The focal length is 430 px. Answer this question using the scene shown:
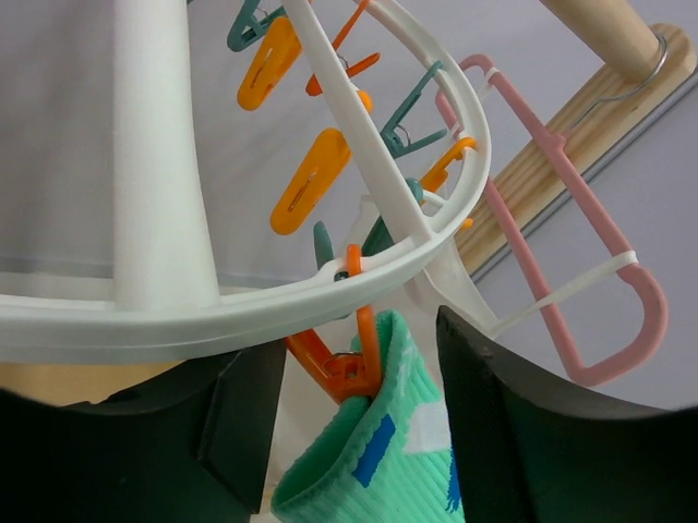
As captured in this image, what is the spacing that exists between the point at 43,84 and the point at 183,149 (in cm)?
43.0

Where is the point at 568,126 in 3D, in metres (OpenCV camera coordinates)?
(0.163, -0.103, 0.321)

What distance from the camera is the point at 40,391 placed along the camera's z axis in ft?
1.502

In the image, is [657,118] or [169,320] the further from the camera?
[657,118]

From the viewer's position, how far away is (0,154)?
448mm

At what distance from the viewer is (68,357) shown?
0.280ft

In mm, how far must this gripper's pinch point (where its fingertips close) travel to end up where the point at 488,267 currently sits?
939

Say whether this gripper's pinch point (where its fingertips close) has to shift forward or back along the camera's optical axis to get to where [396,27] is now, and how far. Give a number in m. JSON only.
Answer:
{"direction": "forward", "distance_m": 0.106}

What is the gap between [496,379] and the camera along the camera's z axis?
83mm

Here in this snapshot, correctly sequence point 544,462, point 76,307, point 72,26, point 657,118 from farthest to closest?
point 657,118
point 72,26
point 76,307
point 544,462

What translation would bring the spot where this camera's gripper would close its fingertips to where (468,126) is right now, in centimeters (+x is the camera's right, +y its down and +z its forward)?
(5.5, -8.6, 5.9)

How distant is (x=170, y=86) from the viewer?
0.114 m

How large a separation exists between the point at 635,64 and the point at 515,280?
754mm

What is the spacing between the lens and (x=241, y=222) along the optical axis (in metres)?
0.653

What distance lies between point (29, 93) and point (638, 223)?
37.10 inches

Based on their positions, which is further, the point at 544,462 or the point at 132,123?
the point at 132,123

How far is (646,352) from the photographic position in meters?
0.227

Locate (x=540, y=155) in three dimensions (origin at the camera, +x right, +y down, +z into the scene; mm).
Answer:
(148, -85, 338)

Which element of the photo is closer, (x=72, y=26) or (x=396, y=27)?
(x=396, y=27)

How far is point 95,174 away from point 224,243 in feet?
0.689

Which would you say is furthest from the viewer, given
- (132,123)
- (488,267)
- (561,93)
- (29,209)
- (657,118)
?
(488,267)

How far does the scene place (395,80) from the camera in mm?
558

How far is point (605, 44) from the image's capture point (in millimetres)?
256

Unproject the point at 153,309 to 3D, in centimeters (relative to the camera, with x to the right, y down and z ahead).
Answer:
(-4.1, 1.0, 8.7)

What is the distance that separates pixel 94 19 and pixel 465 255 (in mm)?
407

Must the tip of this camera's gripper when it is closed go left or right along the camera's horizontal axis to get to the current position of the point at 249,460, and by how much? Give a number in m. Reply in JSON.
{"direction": "left", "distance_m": 0.027}

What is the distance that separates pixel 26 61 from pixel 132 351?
17.91 inches
